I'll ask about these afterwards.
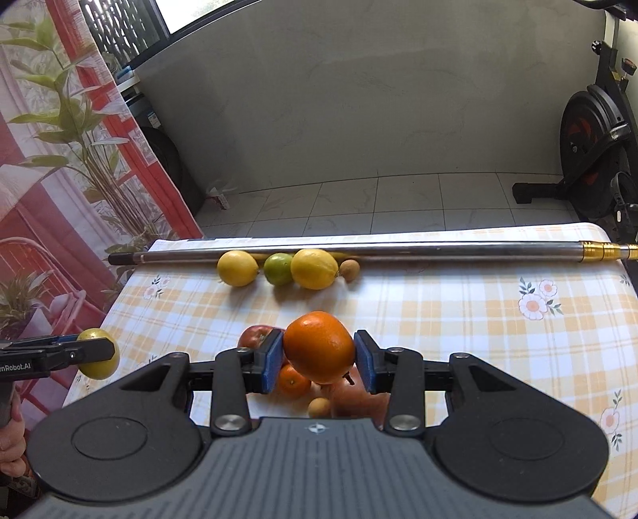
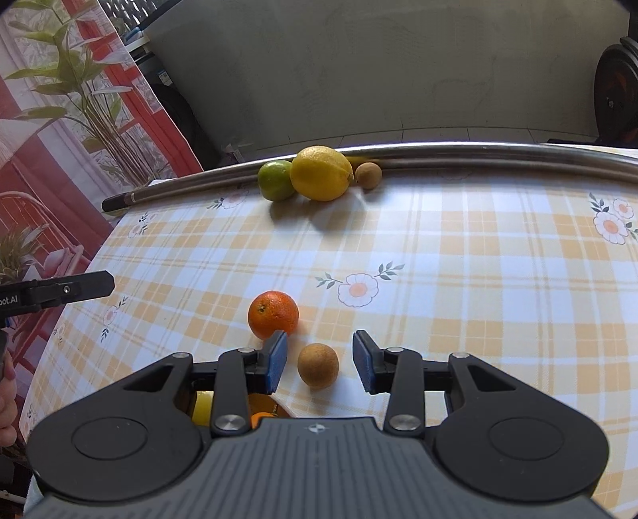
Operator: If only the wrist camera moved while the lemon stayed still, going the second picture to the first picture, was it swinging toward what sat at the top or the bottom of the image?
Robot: the top
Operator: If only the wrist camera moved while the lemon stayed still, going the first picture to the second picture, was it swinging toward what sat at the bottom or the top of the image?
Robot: the bottom
